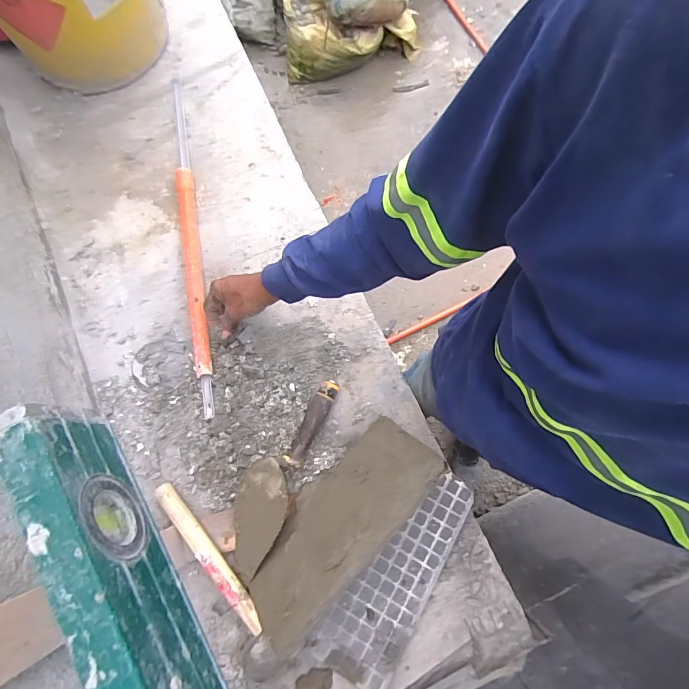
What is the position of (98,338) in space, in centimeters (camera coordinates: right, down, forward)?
(-40.7, -0.9, 70.1)

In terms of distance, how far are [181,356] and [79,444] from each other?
19.84 inches

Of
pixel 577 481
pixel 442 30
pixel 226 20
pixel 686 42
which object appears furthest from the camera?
pixel 442 30

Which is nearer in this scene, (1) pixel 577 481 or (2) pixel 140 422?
(1) pixel 577 481

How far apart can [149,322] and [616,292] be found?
2.288 feet

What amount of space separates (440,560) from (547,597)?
23.4cm

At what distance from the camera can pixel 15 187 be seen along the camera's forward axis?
73.1 cm

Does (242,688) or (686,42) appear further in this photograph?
(242,688)

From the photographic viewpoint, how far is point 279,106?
165.9 cm

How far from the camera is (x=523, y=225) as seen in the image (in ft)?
0.761

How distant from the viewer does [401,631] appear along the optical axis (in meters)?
0.557

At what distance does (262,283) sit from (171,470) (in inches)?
13.09

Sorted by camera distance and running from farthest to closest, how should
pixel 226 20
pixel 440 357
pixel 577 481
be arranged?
pixel 226 20 > pixel 440 357 > pixel 577 481

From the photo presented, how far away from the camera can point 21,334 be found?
1.843 feet

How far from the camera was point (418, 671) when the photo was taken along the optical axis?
0.558 metres

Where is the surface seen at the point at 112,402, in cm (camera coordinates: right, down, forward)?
(-36.7, 9.3, 66.6)

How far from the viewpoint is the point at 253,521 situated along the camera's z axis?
1.956 feet

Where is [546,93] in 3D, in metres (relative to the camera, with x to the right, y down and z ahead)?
(0.092, -0.113, 0.188)

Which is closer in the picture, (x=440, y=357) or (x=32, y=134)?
(x=440, y=357)

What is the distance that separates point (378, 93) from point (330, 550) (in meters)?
1.716

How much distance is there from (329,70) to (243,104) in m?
1.011

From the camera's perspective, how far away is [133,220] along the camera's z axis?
0.761 m

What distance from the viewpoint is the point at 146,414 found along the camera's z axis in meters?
0.672
